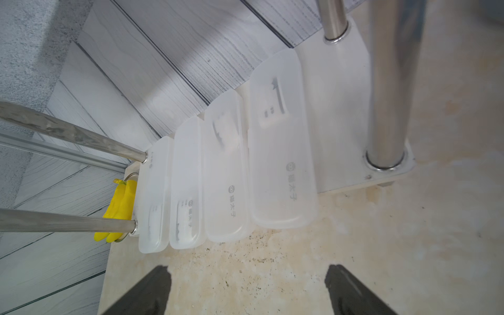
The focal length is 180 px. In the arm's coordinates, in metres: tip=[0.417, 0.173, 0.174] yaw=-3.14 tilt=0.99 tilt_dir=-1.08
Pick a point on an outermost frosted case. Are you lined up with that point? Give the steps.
Outermost frosted case: at (284, 201)
Spot straight below the gripper: (325, 252)
Gap right in the picture ~ -0.017 m
Gap up in the picture ~ 0.048 m
Picture right, in the arm's axes = (cos(yaw), sin(yaw)) = (cos(-3.14), sin(-3.14)) = (-1.000, -0.002)
Picture up, in the arm's axes = (-sin(yaw), cos(yaw)) = (0.002, -1.000)
Move = gap right * picture right + gap up * picture up = -0.017 * (-1.000, -0.002) + 0.048 * (0.002, -1.000) = (0.017, -0.048) m
New position = tip + move = (0.417, 0.173) + (0.017, -0.048) = (0.434, 0.125) m
Length of the move = sqrt(0.017**2 + (-0.048)**2) = 0.051 m
Lined up (within 0.02 m)? 0.051 >= 0.02, so no
